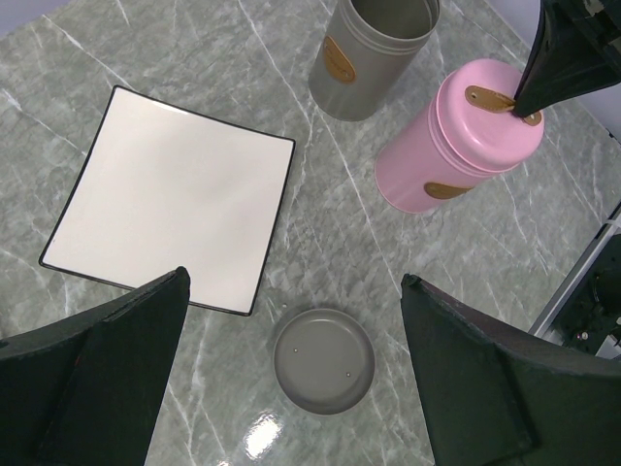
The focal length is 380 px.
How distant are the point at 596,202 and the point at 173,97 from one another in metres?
0.639

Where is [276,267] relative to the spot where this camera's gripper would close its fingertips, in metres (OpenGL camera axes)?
(-0.033, -0.020, -0.296)

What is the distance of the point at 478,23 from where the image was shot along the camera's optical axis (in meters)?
0.613

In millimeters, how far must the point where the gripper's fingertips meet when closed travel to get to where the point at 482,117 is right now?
288

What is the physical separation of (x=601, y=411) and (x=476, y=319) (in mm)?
46

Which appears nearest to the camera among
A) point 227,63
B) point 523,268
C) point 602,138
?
point 227,63

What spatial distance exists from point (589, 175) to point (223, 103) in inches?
22.44

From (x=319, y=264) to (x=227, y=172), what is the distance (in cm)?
15.4

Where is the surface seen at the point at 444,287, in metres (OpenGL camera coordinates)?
(0.176, -0.068, -0.491)

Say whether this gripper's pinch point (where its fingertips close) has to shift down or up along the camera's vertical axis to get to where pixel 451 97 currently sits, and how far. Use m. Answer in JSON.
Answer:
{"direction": "up", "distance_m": 0.147}

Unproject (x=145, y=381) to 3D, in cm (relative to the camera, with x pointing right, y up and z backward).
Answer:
(-4.8, -4.3, -11.1)

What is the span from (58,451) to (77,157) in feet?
1.385

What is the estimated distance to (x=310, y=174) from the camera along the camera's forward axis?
482 mm

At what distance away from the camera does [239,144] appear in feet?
1.479

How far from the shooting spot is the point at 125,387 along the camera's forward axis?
3.91 inches

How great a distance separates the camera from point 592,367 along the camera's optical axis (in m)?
0.063

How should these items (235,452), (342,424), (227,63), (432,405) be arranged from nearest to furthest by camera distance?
(432,405), (235,452), (342,424), (227,63)

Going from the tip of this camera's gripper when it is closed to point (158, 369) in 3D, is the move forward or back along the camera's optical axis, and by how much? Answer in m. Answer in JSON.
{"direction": "back", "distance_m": 0.029}

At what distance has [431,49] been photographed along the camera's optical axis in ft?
1.890

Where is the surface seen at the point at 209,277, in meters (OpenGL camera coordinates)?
(-0.108, -0.045, -0.409)

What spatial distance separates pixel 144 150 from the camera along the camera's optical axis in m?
0.425

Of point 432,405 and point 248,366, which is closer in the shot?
point 432,405

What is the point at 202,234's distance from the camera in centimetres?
42.1

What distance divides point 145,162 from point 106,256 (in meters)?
0.112

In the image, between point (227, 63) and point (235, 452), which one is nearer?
point (235, 452)

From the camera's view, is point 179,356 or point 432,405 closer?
point 432,405

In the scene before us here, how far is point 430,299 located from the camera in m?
0.114
